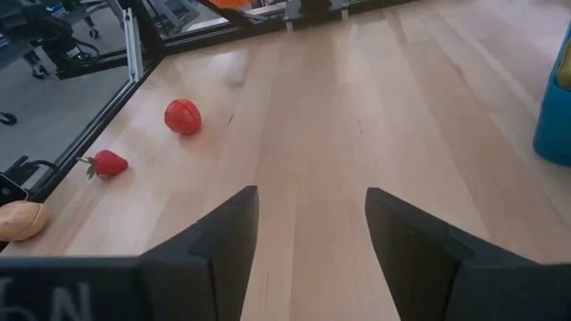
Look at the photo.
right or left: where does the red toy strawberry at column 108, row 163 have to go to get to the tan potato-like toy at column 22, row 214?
Left.
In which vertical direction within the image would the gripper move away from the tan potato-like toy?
Up.
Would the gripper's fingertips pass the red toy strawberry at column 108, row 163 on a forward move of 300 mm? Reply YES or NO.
YES.
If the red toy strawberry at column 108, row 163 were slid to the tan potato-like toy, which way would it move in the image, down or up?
Down.
